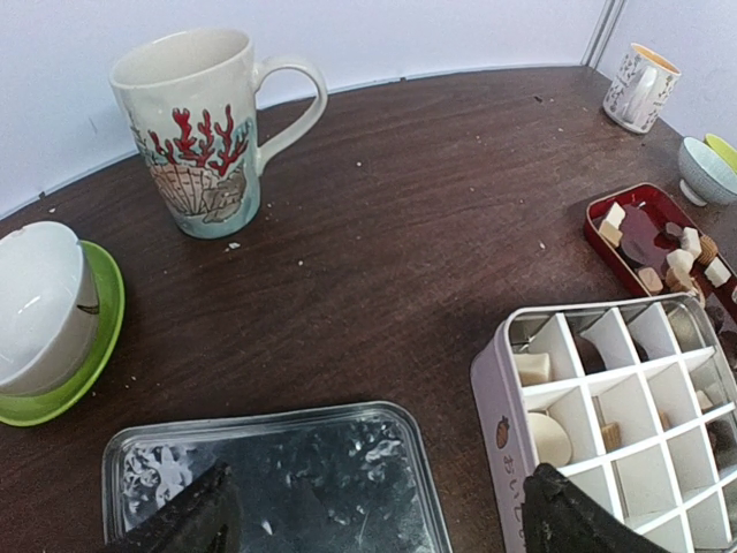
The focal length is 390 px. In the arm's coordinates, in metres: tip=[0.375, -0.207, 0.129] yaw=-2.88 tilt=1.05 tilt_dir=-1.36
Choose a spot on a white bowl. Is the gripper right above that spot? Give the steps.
White bowl: pixel (50, 308)
Where the gripper would land: (363, 510)
Gap right in the picture ≈ -0.231 m
Gap up in the picture ≈ 0.097 m
Picture right, in the arm's axes = (cos(yaw), sin(yaw)) = (cos(-2.88), sin(-2.88)) = (-0.966, -0.259)
Picture up, in the arm's axes = (-sin(yaw), cos(yaw)) = (0.259, -0.966)
Move = gap right * picture right + gap up * picture up = -0.231 * (-0.966, -0.259) + 0.097 * (0.259, -0.966) = (0.248, -0.034) m
Target = tip + move = (0.375, -0.207) + (0.248, -0.034) = (0.623, -0.241) m
Length of the move = sqrt(0.248^2 + (-0.034)^2) = 0.250 m
Lined up (within 0.02 m)? 0.250 >= 0.02, so no
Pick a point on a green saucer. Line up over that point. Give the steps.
Green saucer: pixel (111, 313)
Where the gripper would land: (363, 510)
Gap right in the picture ≈ -0.177 m
Gap up in the picture ≈ 0.102 m
Picture right, in the arm's axes = (cos(yaw), sin(yaw)) = (cos(-2.88), sin(-2.88)) = (-0.966, -0.259)
Picture up, in the arm's axes = (-sin(yaw), cos(yaw)) = (0.259, -0.966)
Move = gap right * picture right + gap up * picture up = -0.177 * (-0.966, -0.259) + 0.102 * (0.259, -0.966) = (0.197, -0.053) m
Target = tip + move = (0.375, -0.207) + (0.197, -0.053) = (0.572, -0.260) m
Length of the move = sqrt(0.197^2 + (-0.053)^2) = 0.204 m
Lined up before the move (within 0.02 m)? 0.204 >= 0.02, so no
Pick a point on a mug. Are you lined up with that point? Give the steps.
Mug: pixel (185, 89)
Where the gripper would land: (363, 510)
Gap right in the picture ≈ -0.107 m
Gap up in the picture ≈ 0.173 m
Picture right, in the arm's axes = (cos(yaw), sin(yaw)) = (cos(-2.88), sin(-2.88)) = (-0.966, -0.259)
Picture up, in the arm's axes = (-sin(yaw), cos(yaw)) = (0.259, -0.966)
Move = gap right * picture right + gap up * picture up = -0.107 * (-0.966, -0.259) + 0.173 * (0.259, -0.966) = (0.148, -0.139) m
Target = tip + move = (0.375, -0.207) + (0.148, -0.139) = (0.523, -0.346) m
Length of the move = sqrt(0.148^2 + (-0.139)^2) = 0.203 m
Lined up (within 0.02 m)? 0.203 >= 0.02, so no
